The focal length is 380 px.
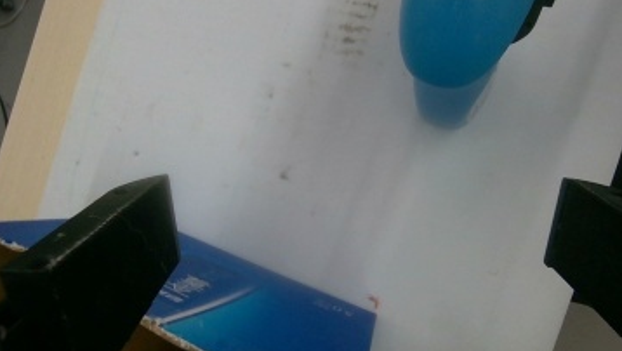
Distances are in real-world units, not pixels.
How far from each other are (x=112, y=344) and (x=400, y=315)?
0.287 m

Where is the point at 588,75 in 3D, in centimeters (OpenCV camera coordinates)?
(22.4, -8.1, 29.5)

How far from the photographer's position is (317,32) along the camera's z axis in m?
0.346

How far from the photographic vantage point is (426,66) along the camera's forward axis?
0.165m

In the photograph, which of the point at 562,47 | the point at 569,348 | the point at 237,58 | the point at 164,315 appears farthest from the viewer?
the point at 569,348

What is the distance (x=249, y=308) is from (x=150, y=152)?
0.682 feet

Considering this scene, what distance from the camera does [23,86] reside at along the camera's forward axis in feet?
1.393

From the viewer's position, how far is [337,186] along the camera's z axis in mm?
336

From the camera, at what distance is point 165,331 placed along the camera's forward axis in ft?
0.623

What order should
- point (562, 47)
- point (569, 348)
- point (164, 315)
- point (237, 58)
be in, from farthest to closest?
point (569, 348) > point (237, 58) > point (562, 47) > point (164, 315)

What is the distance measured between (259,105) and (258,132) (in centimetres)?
2.6

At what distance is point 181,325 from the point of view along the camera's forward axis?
0.658 feet

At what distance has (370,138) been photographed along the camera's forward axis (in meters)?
0.331

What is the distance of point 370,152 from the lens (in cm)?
33.1

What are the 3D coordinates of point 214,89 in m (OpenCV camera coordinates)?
(-0.093, -0.083, 0.367)

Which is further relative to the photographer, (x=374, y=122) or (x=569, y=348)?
(x=569, y=348)

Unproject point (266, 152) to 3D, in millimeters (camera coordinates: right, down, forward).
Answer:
(-41, -22, 352)

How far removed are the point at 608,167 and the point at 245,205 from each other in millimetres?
306

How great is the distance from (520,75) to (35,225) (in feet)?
1.248

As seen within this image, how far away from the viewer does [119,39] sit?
0.392 meters

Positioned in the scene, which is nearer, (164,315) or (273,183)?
(164,315)

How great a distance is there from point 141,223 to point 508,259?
303 mm

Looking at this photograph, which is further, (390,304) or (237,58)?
(237,58)
